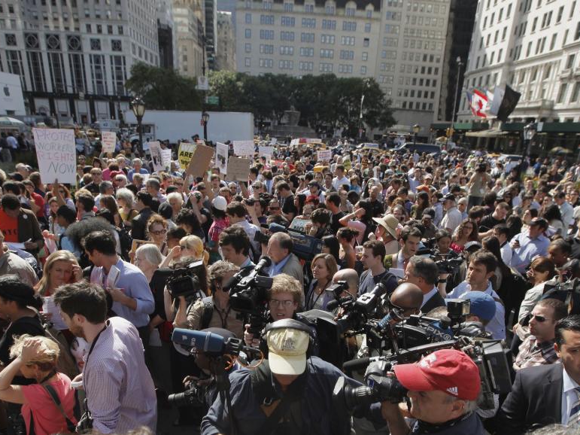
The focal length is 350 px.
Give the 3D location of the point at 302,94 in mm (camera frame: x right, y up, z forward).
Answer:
(2145, 22268, 63939)

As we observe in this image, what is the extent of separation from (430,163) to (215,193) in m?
14.9

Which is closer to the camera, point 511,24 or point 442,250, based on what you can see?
point 442,250

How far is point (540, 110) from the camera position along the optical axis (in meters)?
46.9

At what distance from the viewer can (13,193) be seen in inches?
232

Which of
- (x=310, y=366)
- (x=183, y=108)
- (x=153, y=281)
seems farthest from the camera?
(x=183, y=108)

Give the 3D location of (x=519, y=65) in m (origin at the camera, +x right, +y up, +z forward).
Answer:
(33.99, 22.73, 55.02)

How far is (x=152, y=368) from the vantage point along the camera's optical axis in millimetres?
3865

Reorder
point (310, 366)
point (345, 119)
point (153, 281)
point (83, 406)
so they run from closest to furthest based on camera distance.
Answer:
point (310, 366), point (83, 406), point (153, 281), point (345, 119)

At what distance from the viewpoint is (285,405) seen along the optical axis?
6.01 ft

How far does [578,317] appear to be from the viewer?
7.38ft

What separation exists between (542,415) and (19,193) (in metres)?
7.62

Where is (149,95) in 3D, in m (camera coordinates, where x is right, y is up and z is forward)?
(-22.26, 19.17, 53.97)

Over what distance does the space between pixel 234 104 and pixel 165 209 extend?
5943 cm

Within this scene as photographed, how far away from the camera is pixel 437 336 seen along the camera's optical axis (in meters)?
2.14

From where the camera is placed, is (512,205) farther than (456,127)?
No

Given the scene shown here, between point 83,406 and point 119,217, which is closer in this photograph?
point 83,406

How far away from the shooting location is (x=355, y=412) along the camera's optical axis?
199cm

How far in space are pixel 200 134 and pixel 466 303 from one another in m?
28.2

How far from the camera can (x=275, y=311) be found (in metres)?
2.63

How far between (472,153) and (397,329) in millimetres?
36071

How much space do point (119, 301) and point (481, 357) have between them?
2.84 meters

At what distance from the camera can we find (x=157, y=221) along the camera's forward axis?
15.0 ft
